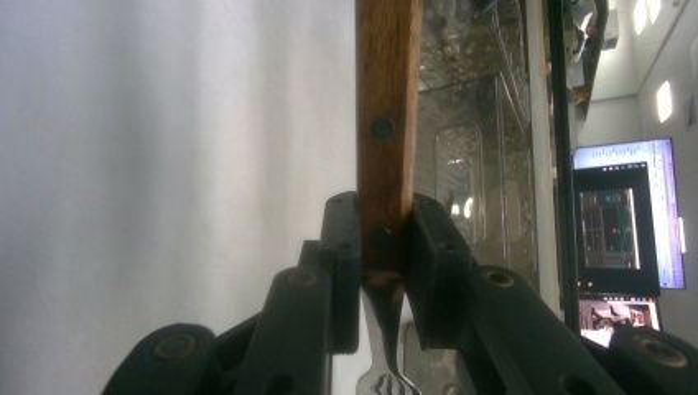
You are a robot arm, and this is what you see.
depth from camera for pixel (626,357)
(Unit: m) Format: JSON
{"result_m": 0.055}
need distance pixel (463,203) to pixel (139,203)
(Unit: m) Format: JSON
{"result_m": 0.195}
How far do you reckon pixel (511,298) is from the glaring monitor at (631,218), in m? Format: JSON
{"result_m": 1.808}
Is pixel (649,94) or is pixel (33,366) the farther one from the camera? Format: JSON
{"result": "pixel (649,94)"}
